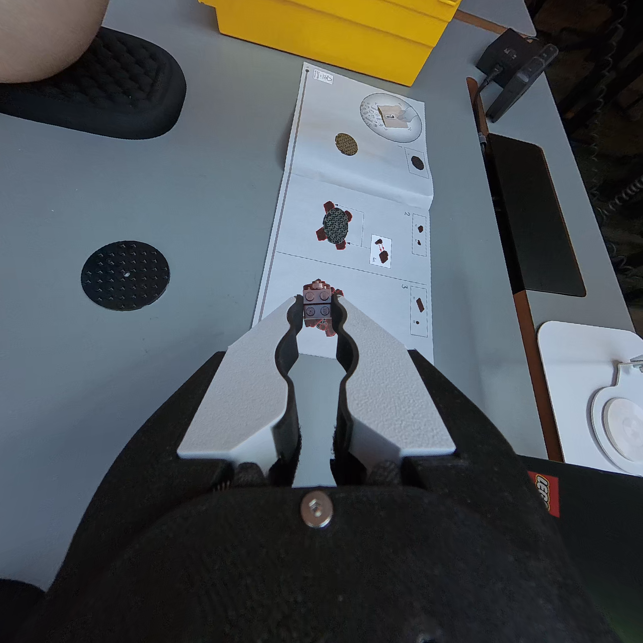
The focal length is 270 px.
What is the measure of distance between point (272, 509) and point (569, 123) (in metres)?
2.707

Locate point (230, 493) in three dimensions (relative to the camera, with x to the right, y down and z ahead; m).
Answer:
(-0.018, 0.033, 0.052)

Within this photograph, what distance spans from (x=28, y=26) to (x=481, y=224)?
455mm

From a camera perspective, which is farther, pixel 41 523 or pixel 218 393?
pixel 41 523

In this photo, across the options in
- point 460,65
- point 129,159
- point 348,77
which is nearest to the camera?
point 129,159

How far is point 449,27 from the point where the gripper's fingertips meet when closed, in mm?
627

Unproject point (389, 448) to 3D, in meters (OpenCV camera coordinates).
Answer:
(0.016, 0.030, 0.065)

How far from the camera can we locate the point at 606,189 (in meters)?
1.737

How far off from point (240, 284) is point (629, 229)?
100.12 inches

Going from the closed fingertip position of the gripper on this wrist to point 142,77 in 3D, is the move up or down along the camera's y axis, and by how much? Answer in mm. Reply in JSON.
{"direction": "up", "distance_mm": 230}

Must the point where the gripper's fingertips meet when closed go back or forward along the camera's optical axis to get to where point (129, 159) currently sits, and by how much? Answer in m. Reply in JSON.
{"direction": "forward", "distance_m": 0.107}

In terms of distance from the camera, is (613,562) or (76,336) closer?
(613,562)

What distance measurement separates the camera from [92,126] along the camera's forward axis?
253mm

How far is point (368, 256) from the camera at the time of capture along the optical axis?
0.287 m

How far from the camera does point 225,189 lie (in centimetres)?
27.4

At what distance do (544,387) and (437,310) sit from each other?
0.470 feet

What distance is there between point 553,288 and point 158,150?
0.472 metres

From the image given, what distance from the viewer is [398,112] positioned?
368mm

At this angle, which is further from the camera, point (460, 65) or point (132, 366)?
point (460, 65)

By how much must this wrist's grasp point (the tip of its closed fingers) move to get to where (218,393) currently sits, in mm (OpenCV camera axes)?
(-29, 34, -74)

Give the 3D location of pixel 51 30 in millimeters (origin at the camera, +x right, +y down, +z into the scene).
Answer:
(-211, -228, 211)

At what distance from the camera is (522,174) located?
1.275 feet

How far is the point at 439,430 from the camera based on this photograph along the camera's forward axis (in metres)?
0.068

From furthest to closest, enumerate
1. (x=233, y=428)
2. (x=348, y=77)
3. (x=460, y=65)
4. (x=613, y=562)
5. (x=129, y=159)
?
(x=460, y=65)
(x=348, y=77)
(x=129, y=159)
(x=613, y=562)
(x=233, y=428)

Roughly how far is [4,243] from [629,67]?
104.89 inches

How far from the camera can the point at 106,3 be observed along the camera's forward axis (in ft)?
0.723

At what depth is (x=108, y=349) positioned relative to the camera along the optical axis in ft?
0.683
